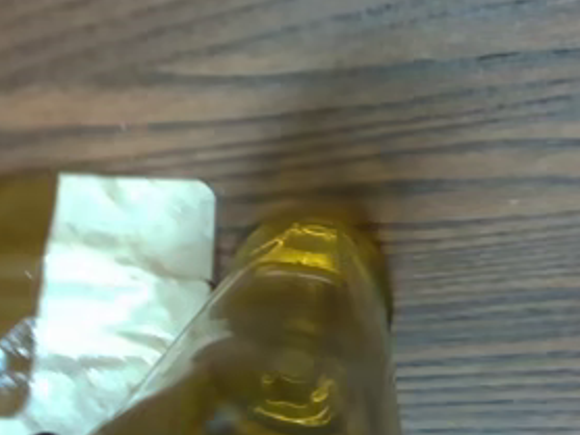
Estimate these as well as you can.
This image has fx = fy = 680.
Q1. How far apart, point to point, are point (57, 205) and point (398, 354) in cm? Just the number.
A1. 10.3

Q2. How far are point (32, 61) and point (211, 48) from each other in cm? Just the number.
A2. 5.3

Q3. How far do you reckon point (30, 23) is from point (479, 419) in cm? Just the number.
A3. 16.7

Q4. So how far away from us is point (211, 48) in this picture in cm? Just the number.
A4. 18.2

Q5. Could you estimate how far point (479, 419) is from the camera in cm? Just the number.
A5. 18.6

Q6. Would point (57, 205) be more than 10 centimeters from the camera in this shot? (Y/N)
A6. Y

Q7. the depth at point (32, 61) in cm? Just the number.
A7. 19.1

